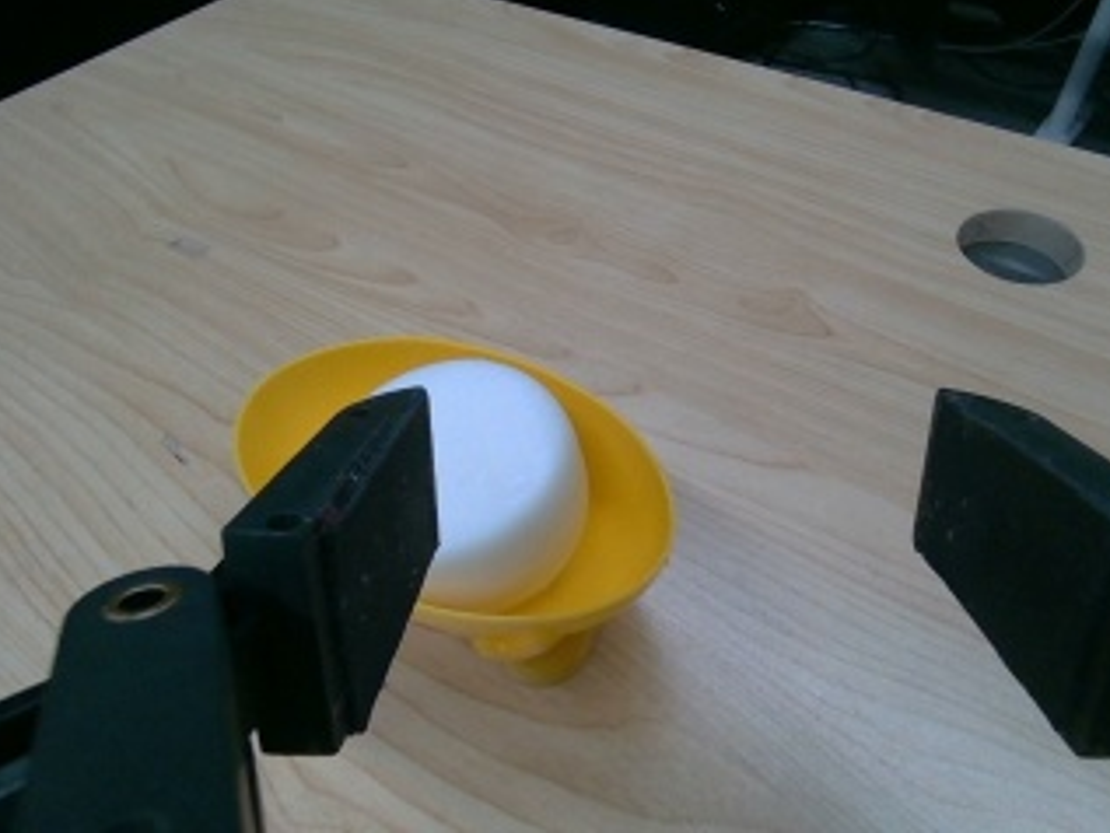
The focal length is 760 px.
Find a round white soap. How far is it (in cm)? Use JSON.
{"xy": [509, 467], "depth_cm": 18.2}
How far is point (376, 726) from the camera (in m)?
0.21
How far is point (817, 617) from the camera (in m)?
0.22
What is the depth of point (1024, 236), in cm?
33.4
